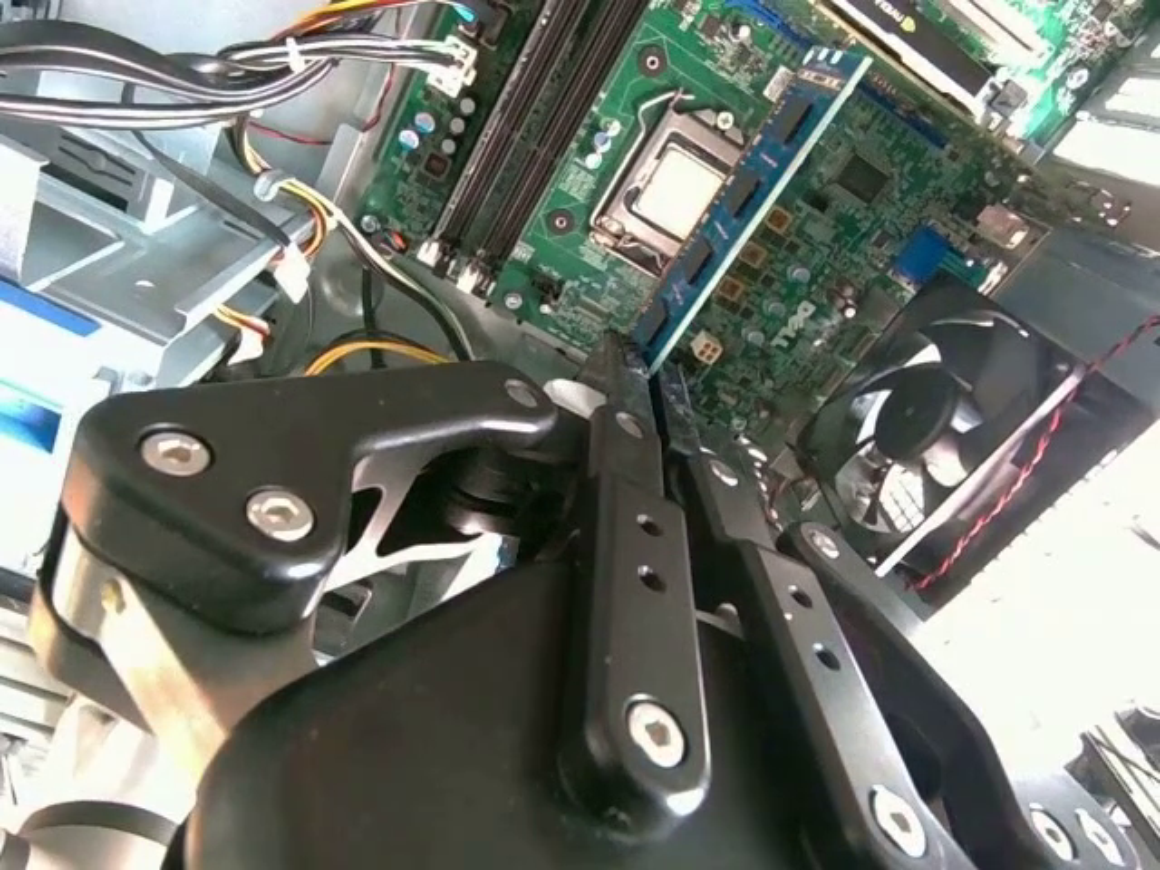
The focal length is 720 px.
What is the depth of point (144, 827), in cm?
40.6
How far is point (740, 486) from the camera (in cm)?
12.5
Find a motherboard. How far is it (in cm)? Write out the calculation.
Position in the image: (686, 144)
Edge pixels: (372, 222), (1099, 222)
Size in the image = 1099 - 372 = 727 px
True size ≈ 29.1 cm
Depth = focal length * true size / size in the image = 720 * 29.1 / 727 = 28.8 cm
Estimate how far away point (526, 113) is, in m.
0.292
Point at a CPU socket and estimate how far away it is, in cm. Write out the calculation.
Position in the image: (671, 180)
Edge pixels: (621, 257), (712, 111)
Size in the image = sqrt((712 - 621)^2 + (257 - 111)^2) = 172 px
True size ≈ 7.1 cm
Depth = focal length * true size / size in the image = 720 * 7.1 / 172 = 29.7 cm
